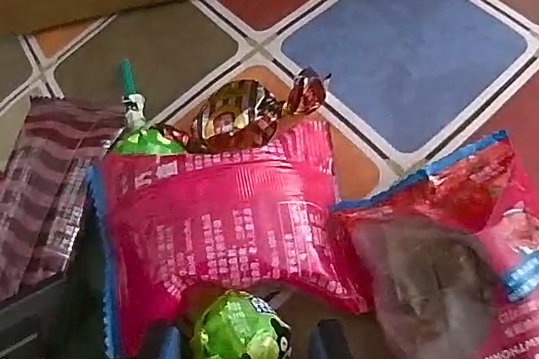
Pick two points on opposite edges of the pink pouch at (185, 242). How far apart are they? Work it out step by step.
Real size ≈ 5.9 cm
Edge pixels: (107, 257), (329, 215)
Size in the image = √((329 - 107)² + (257 - 215)²) = 226 px
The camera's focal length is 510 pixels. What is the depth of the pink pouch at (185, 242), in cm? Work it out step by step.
Depth = focal length · real size / size in the image = 510 · 5.9 / 226 = 13.3 cm
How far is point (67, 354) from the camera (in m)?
0.142
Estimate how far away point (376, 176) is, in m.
0.147
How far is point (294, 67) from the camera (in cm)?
17.5
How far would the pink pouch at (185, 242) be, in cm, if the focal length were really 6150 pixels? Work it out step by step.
Depth = focal length · real size / size in the image = 6150 · 5.9 / 226 = 160.6 cm
